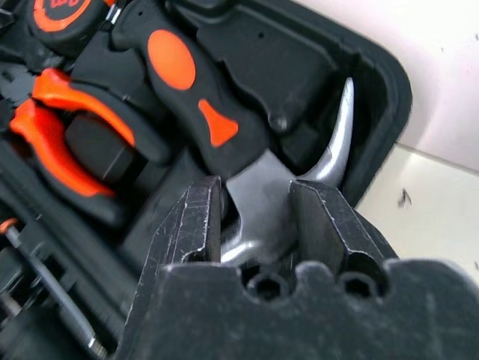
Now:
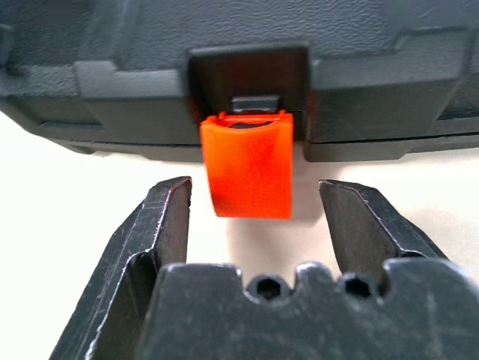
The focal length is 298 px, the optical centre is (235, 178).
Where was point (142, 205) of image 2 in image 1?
on the gripper
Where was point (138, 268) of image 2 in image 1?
on the gripper
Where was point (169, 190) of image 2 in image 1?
on the gripper
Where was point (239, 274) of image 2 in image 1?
on the gripper
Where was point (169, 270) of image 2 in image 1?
on the gripper
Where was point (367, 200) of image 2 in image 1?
on the gripper
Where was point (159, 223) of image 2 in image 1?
on the gripper
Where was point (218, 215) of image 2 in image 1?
out of view
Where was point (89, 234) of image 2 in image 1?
out of view
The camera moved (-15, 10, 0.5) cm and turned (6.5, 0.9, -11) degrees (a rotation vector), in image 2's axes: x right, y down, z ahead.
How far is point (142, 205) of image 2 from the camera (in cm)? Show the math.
Match in image 1: it moves with the camera, so can't triangulate
Depth ~ 7.5 cm
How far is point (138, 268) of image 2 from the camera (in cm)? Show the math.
Match in image 1: it moves with the camera, so can't triangulate
Depth ~ 6.2 cm
